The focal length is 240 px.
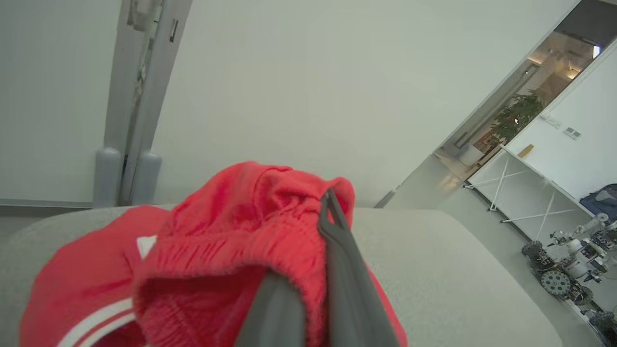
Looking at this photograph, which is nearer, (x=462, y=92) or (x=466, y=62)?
(x=466, y=62)

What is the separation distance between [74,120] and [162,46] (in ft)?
0.669

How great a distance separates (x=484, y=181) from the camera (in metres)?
3.364

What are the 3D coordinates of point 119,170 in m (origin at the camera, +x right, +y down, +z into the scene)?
(-0.396, -0.003, 0.487)

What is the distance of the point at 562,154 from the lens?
8.925 ft

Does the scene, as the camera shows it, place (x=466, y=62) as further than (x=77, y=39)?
Yes

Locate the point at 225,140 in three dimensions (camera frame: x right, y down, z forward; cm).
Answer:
(-19.6, -7.5, 56.2)

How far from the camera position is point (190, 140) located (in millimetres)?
523

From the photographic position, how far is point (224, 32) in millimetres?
409

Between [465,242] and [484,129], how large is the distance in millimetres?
3965

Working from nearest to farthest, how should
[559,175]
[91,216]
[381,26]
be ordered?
[91,216] < [381,26] < [559,175]

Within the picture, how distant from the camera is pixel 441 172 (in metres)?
3.390

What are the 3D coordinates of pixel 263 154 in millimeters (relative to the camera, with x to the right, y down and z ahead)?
(-119, -47, 641)

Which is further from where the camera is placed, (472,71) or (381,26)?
(472,71)

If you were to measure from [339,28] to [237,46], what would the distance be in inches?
8.28

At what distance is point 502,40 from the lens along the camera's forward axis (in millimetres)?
695

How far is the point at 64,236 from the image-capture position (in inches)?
8.76

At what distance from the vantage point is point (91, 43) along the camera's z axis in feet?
1.119

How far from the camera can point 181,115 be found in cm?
48.0

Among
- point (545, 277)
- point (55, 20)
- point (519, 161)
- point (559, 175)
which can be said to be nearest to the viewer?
point (55, 20)

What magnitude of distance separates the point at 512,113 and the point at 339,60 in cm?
421.6

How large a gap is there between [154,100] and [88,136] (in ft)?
0.454

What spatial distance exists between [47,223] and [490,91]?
118.1 cm
